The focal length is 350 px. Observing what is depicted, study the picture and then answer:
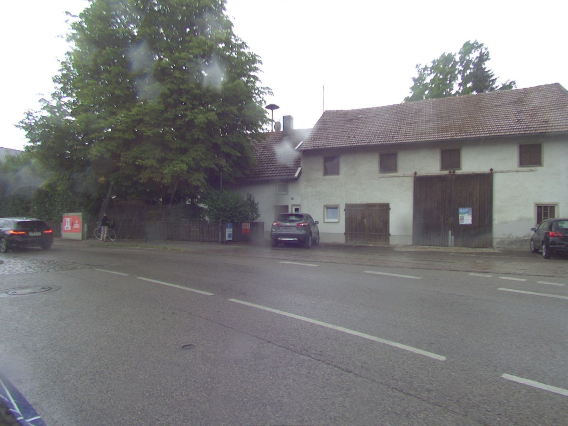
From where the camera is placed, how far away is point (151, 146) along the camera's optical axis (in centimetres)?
1628

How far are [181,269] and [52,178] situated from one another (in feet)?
45.2

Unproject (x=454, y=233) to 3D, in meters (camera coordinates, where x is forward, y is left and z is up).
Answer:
(17.56, -8.50, -0.98)

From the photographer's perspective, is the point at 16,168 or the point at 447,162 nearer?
the point at 447,162

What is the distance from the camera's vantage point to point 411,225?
18.4m

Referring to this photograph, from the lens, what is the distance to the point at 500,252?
14.5m

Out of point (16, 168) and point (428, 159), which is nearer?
point (428, 159)

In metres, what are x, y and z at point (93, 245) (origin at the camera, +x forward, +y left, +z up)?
(18.70, 10.01, -1.66)

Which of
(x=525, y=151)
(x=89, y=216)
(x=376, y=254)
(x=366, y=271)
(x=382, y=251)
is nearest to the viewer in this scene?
(x=366, y=271)

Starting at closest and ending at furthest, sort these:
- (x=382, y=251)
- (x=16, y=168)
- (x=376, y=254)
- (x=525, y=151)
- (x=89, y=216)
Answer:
1. (x=376, y=254)
2. (x=382, y=251)
3. (x=525, y=151)
4. (x=89, y=216)
5. (x=16, y=168)

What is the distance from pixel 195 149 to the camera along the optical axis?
16472 millimetres

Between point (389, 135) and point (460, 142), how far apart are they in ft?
11.4

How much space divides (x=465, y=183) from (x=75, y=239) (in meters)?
22.3

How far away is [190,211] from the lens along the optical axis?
60.1 ft

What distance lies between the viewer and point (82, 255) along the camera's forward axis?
14.1m

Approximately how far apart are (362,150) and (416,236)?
5.34 m

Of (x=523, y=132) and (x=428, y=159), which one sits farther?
(x=428, y=159)

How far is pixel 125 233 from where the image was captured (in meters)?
20.2

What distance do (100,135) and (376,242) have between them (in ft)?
49.4

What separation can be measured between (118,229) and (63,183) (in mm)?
3665

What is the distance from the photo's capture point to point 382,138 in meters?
19.0

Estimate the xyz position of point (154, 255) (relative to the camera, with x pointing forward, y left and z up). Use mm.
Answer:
(13554, 4943, -1559)

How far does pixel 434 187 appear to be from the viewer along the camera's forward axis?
18.0 m
